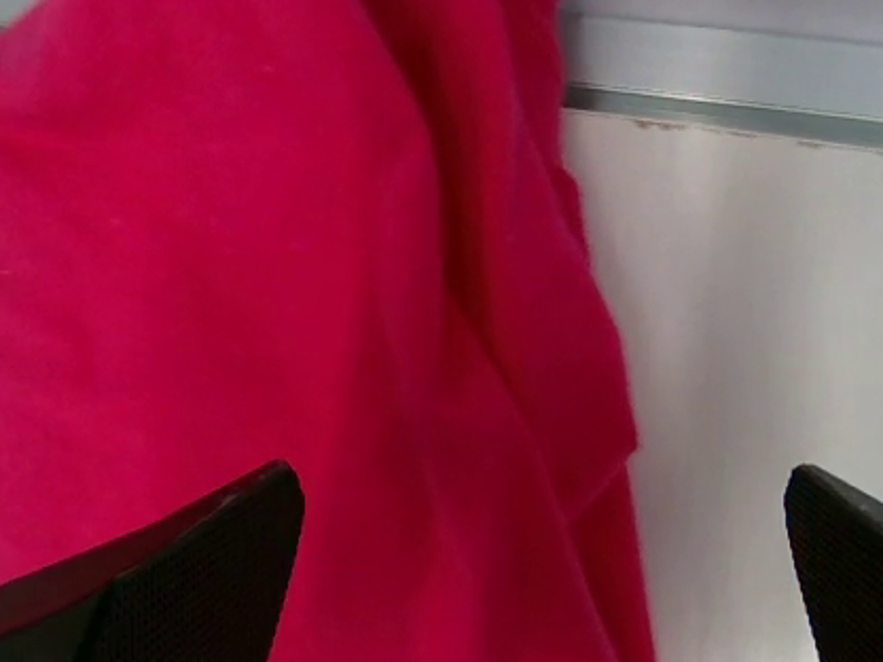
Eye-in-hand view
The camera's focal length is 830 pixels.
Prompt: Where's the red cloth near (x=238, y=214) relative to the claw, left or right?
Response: Left

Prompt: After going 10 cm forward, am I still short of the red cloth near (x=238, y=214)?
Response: No

